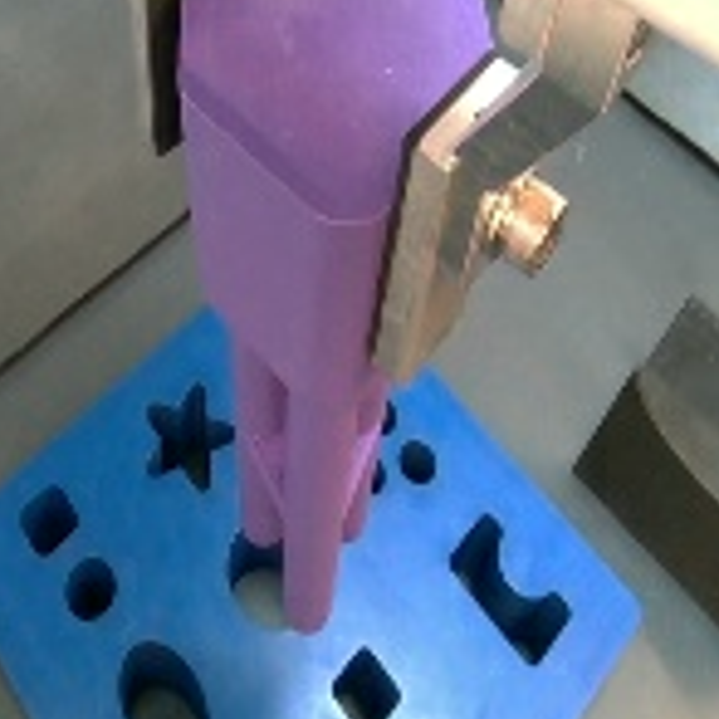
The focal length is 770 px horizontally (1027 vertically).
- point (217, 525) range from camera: 35 cm
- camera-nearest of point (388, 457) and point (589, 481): point (388, 457)
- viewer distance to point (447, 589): 36 cm
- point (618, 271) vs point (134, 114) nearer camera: point (134, 114)
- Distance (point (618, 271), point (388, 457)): 23 cm
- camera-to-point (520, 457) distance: 45 cm
